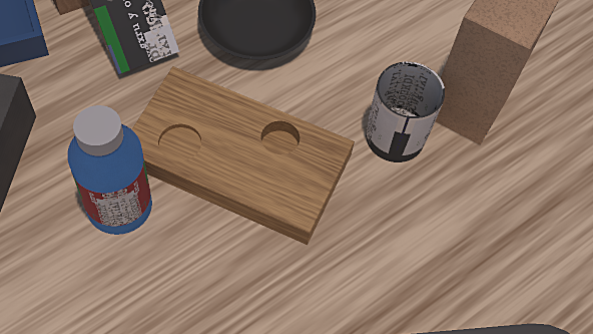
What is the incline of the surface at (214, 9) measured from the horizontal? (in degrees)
41 deg
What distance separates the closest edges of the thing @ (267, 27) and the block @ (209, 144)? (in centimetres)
3cm
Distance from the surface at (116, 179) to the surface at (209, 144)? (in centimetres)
10cm
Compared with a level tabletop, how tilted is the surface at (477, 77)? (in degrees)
90 deg
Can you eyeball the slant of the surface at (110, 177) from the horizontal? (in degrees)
62 deg
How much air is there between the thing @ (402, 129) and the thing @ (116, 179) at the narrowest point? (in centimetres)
17cm
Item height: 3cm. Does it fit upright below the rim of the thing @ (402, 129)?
yes
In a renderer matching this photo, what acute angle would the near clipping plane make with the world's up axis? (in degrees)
61 deg
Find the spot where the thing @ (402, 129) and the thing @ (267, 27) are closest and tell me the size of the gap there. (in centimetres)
8cm
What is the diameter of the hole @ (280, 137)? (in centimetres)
3cm
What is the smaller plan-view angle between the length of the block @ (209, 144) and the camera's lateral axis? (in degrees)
24 deg
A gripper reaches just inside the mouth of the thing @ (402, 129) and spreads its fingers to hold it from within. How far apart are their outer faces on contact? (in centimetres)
5cm
